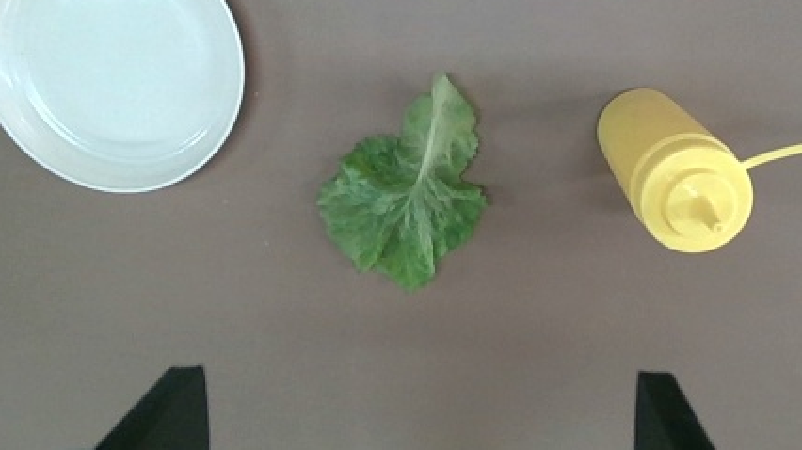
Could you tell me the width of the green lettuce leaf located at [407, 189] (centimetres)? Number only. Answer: 14.1
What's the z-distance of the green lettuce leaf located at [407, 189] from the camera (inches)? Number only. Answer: 21.6
